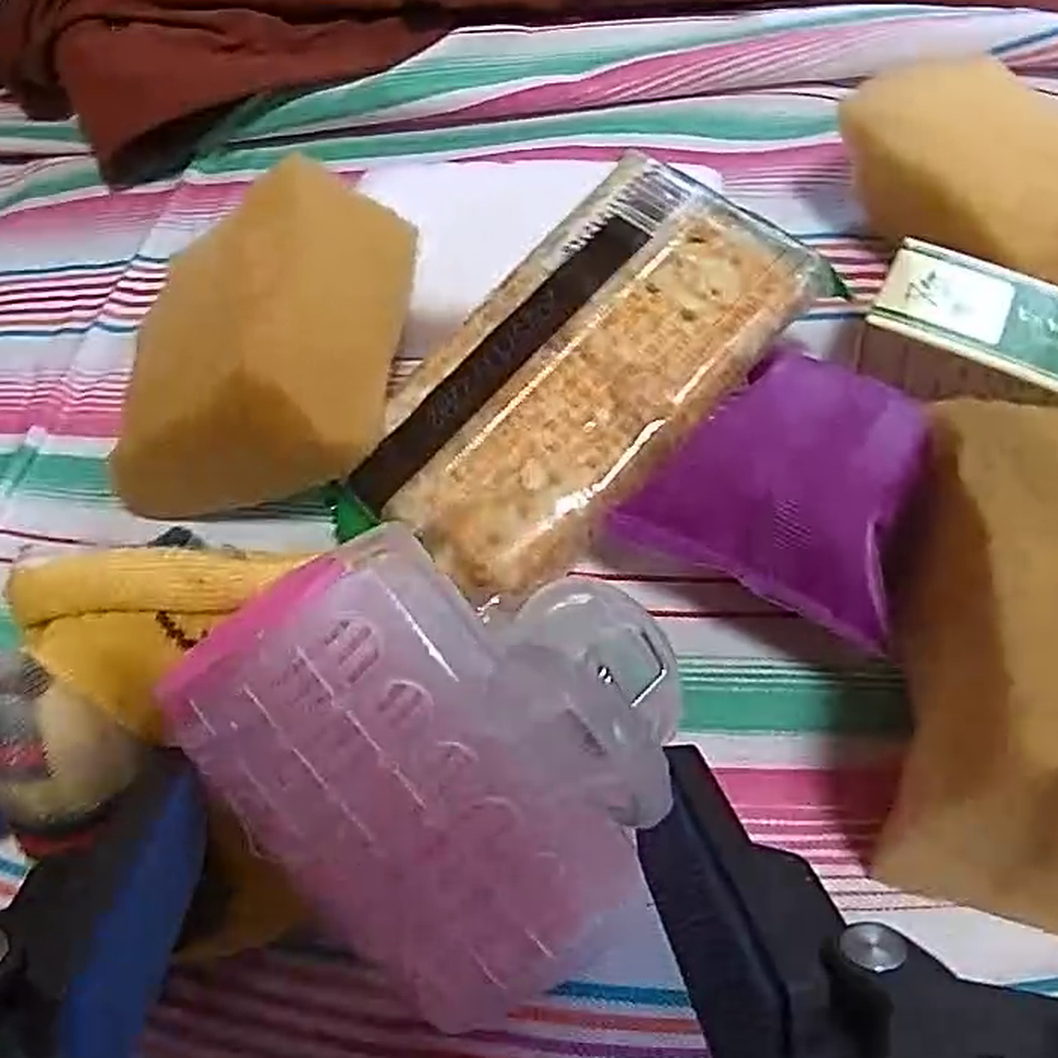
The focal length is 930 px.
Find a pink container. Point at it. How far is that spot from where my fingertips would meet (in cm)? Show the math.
Where the fingertips would meet: at (423, 769), depth ≈ 12.9 cm
Pink container: at (448, 780), depth ≈ 10.6 cm
Ahead = object depth − fingertip depth = 10.6 − 12.9 = -2.3 cm
Right of the fingertips ≈ 0.3 cm
Down from the fingertips ≈ -0.5 cm
Distance = √(ahead² + right² + down²) = √((-2.3)² + 0.3² + (-0.5)²) = 2.4 cm
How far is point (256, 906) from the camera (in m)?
0.13
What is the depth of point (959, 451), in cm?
12.2
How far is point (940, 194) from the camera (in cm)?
17.0
